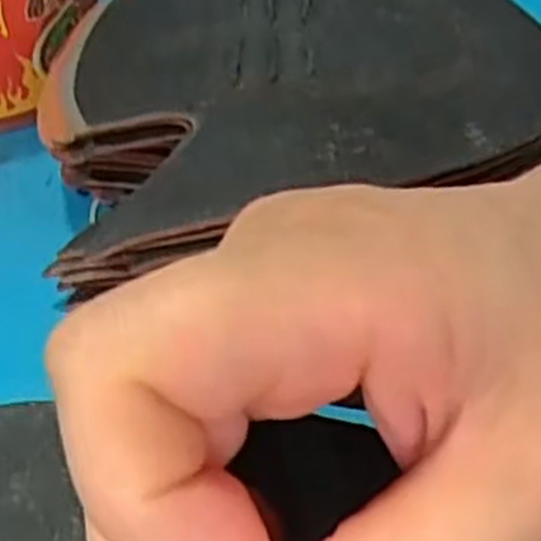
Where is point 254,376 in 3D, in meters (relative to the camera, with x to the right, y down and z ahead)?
(-0.002, 0.014, 0.127)

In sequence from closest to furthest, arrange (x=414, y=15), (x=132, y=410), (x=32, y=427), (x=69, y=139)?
(x=132, y=410)
(x=32, y=427)
(x=69, y=139)
(x=414, y=15)

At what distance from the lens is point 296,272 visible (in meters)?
0.131

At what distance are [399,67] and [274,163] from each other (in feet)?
0.217

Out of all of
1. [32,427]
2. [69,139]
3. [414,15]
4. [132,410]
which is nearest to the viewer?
[132,410]

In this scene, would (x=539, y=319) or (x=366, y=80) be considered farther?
(x=366, y=80)

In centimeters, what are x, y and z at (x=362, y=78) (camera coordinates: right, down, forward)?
(3.0, -6.2, 30.0)

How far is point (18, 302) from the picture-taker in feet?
1.029

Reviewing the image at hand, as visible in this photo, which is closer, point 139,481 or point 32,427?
point 139,481

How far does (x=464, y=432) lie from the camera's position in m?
0.139

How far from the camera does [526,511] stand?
0.443 ft

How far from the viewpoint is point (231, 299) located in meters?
0.127

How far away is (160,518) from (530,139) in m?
0.202

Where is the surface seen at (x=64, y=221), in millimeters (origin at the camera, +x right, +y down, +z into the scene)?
(-75, -18, 343)

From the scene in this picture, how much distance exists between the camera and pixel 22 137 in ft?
1.231

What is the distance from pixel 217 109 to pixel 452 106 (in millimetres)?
74

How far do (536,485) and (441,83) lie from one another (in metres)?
0.190

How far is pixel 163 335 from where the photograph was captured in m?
0.123

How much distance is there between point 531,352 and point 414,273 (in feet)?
0.070

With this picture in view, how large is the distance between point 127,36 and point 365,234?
21.5 cm

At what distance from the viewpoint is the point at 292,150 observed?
26.8cm

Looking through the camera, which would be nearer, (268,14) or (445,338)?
(445,338)

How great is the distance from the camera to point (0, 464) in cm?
19.1
